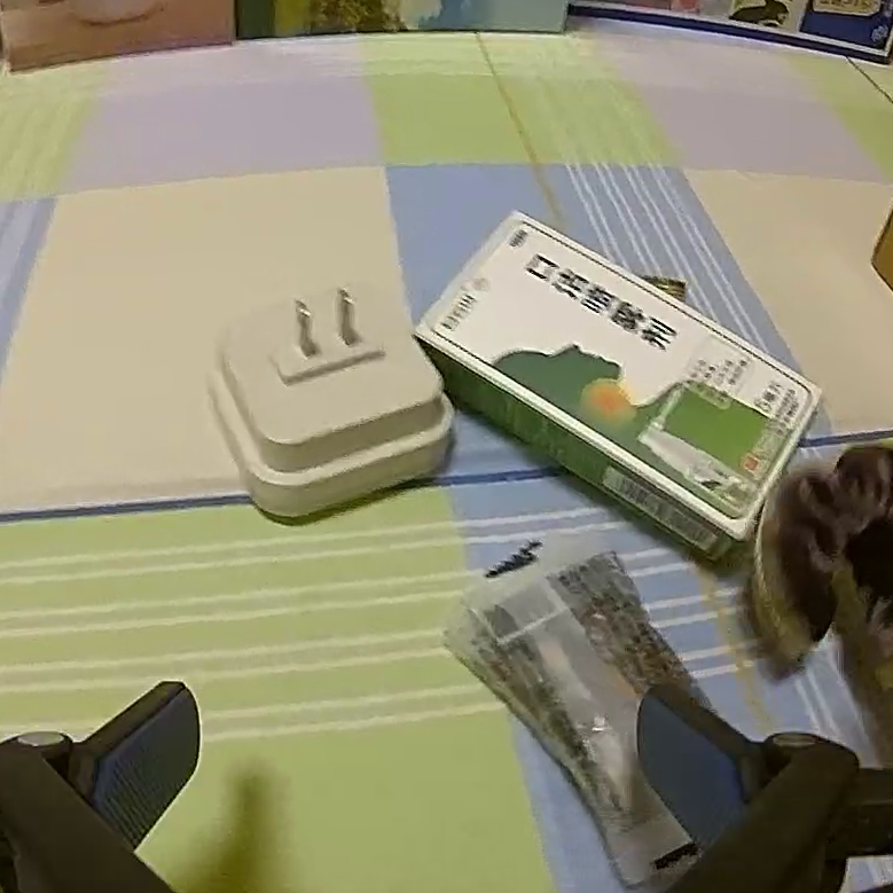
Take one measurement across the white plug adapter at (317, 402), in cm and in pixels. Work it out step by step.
Actual size ≈ 6.3 cm
Opposite edges: (223, 434), (431, 364)
Size in the image = sqrt((431 - 223)^2 + (434 - 364)^2) = 219 px
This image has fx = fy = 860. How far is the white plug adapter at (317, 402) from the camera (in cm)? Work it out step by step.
Depth = focal length * actual size / size in the image = 860 * 6.3 / 219 = 24.7 cm
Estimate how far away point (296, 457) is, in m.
0.229
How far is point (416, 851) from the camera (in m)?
0.187
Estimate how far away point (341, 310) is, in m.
0.237
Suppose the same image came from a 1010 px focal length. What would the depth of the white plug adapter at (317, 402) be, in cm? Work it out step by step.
Depth = focal length * actual size / size in the image = 1010 * 6.3 / 219 = 29.1 cm
